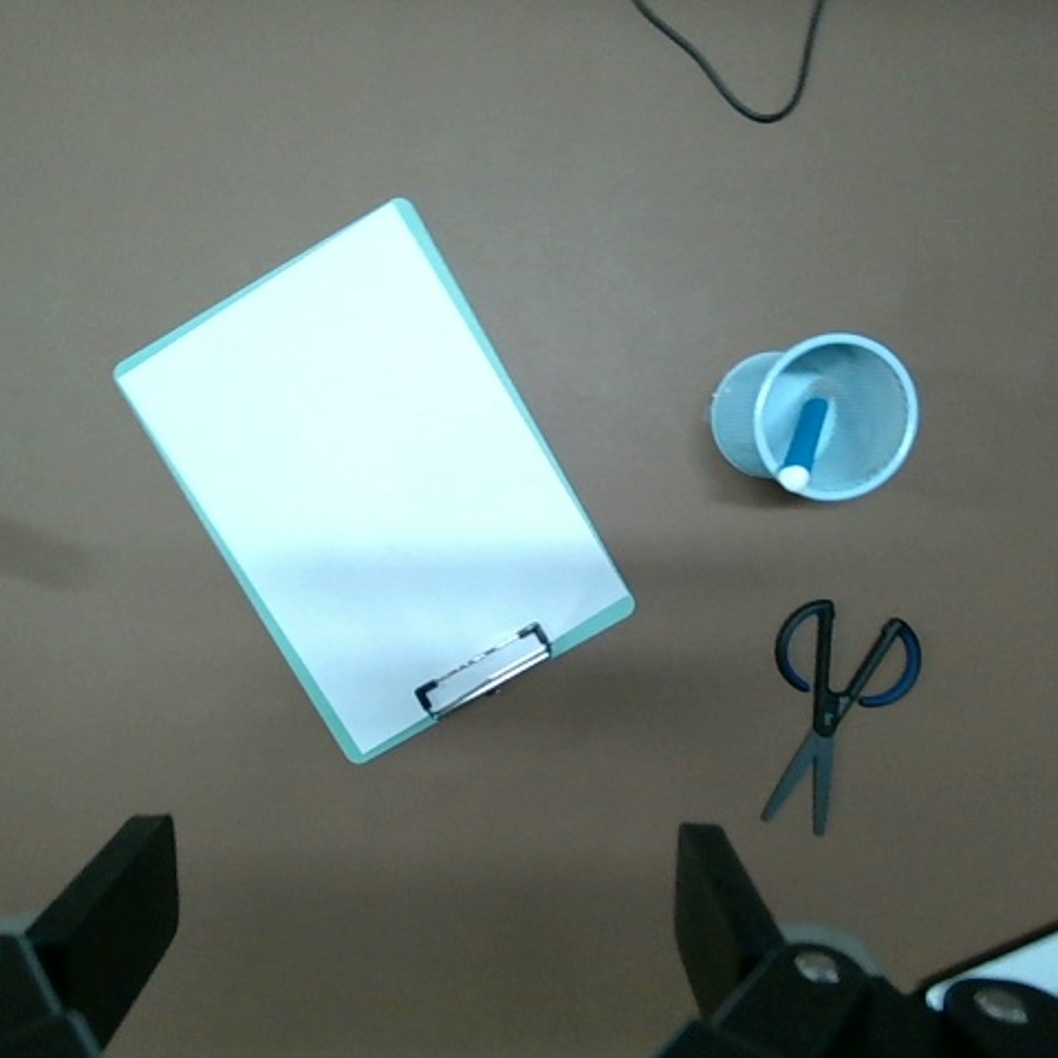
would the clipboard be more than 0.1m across Yep
